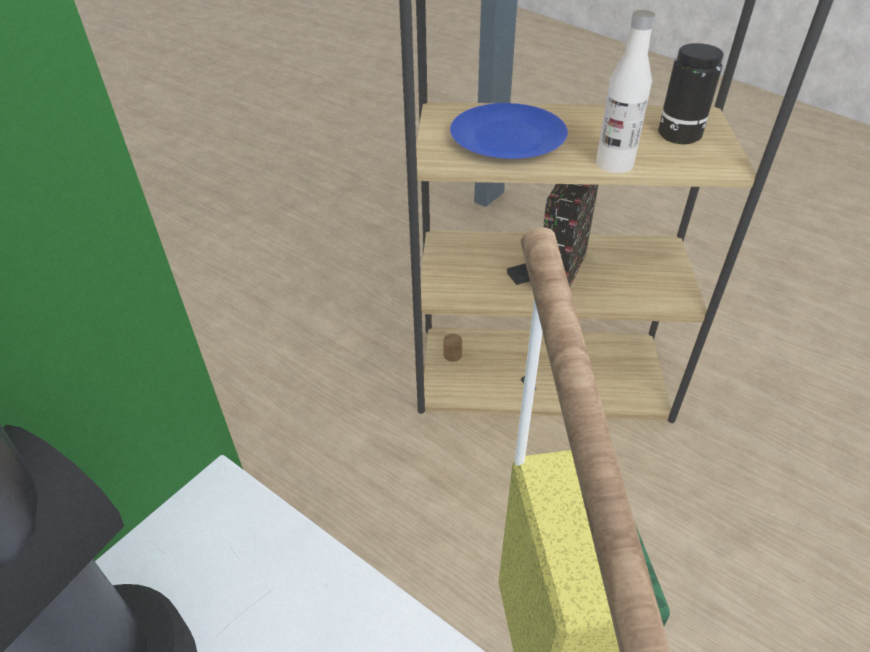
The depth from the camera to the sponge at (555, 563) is 0.19 meters.
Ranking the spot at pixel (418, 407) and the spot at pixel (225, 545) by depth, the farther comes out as the spot at pixel (418, 407).
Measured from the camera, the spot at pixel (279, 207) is 2.06 meters away.
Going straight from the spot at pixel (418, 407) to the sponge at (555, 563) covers 1.28 meters.
